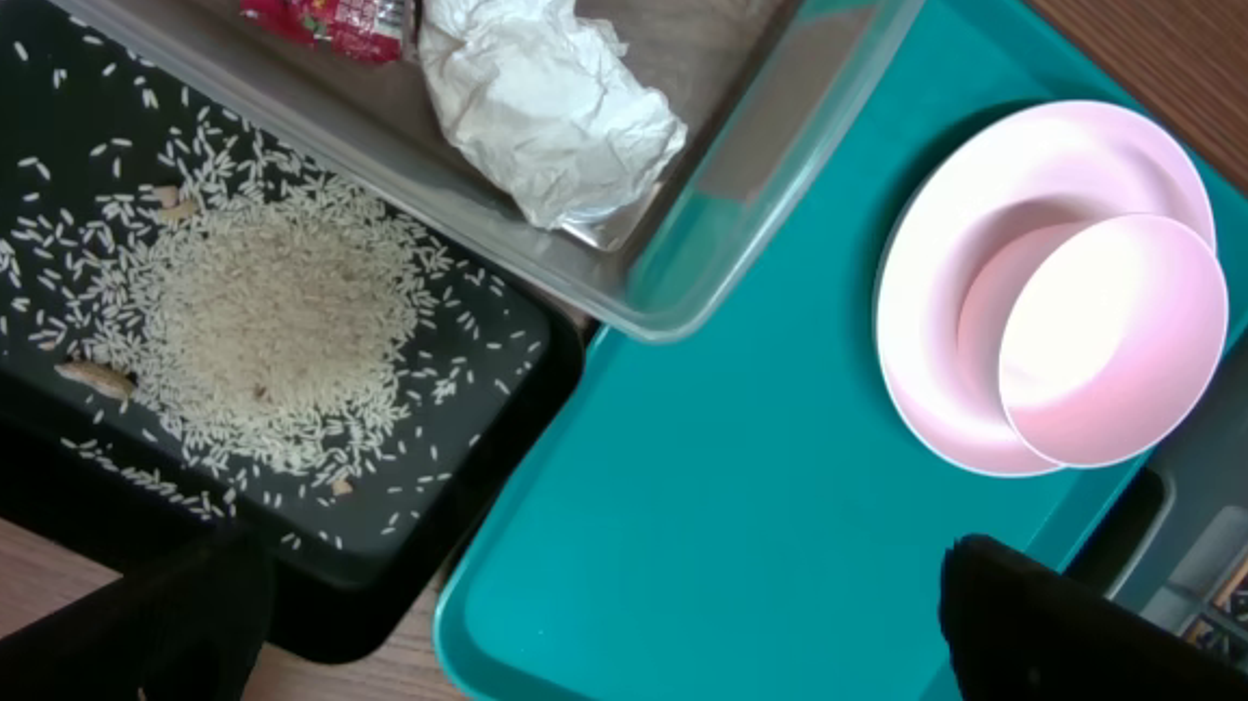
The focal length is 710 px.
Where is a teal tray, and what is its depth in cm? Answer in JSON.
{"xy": [701, 563], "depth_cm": 36.3}
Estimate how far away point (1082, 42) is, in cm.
33.4
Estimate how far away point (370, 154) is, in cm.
21.9
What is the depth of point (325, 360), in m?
0.305
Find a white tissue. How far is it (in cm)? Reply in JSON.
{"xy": [552, 120], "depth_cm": 25.5}
